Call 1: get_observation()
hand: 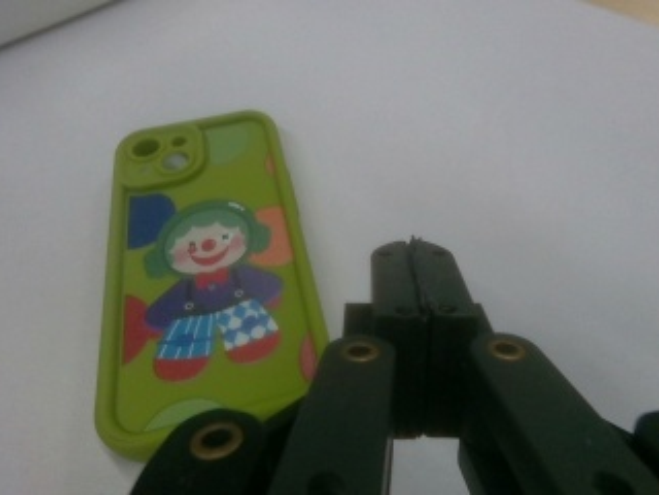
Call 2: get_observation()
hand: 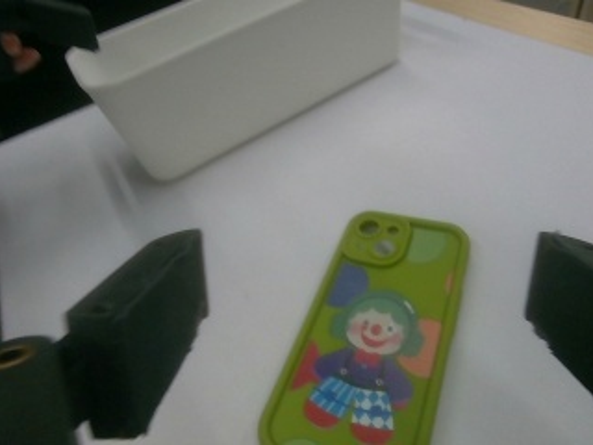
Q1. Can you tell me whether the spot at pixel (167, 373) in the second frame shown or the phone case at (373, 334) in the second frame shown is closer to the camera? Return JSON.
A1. {"value": "spot at pixel (167, 373) in the second frame shown"}

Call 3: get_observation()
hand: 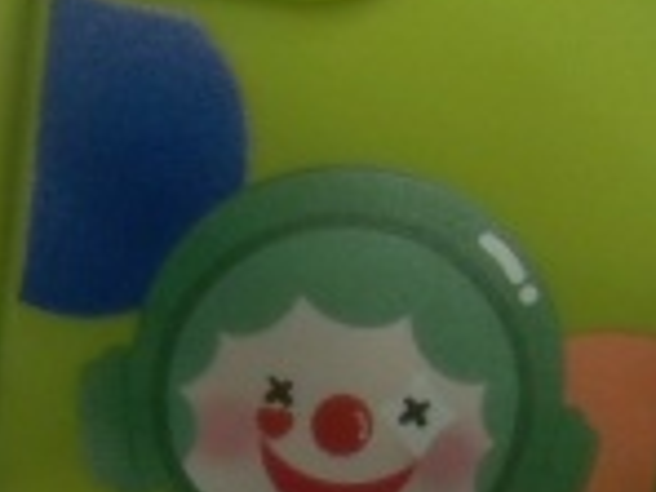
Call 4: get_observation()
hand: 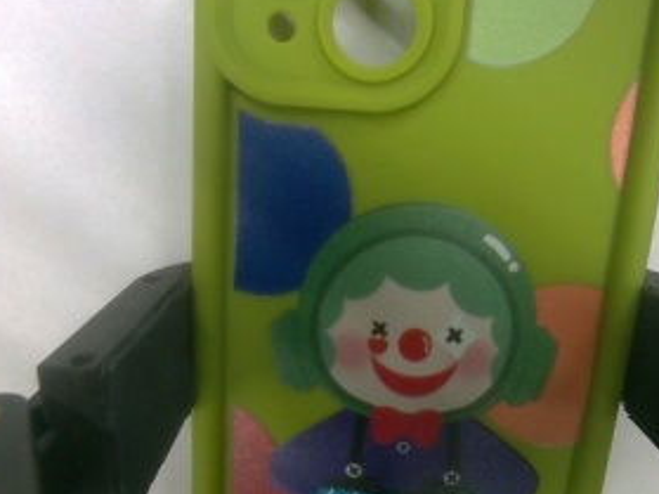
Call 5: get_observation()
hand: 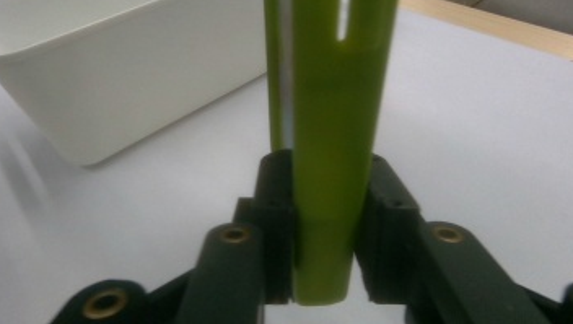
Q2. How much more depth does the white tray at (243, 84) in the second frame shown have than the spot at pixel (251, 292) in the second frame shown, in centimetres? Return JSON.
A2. {"value_cm": 6.6}

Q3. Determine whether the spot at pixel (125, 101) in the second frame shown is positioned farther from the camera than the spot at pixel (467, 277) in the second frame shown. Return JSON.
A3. {"value": true}

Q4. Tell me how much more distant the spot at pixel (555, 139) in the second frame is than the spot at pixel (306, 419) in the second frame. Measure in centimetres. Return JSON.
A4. {"value_cm": 9.4}

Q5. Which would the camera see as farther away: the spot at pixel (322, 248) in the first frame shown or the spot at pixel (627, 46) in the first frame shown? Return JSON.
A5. {"value": "spot at pixel (627, 46) in the first frame shown"}

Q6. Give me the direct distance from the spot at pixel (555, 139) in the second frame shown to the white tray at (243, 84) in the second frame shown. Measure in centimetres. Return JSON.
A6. {"value_cm": 23.8}

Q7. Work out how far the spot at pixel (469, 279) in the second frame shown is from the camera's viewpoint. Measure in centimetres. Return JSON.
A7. {"value_cm": 22.4}

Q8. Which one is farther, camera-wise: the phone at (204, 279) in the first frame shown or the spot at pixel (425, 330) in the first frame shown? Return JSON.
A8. {"value": "phone at (204, 279) in the first frame shown"}

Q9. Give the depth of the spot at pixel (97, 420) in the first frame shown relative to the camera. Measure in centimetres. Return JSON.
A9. {"value_cm": 14.0}

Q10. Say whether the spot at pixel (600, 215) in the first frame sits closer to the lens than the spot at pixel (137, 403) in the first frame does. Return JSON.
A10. {"value": false}

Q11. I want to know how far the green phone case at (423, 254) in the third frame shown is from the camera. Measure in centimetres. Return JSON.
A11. {"value_cm": 9.0}

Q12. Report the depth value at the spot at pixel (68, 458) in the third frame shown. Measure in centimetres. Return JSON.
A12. {"value_cm": 9.1}

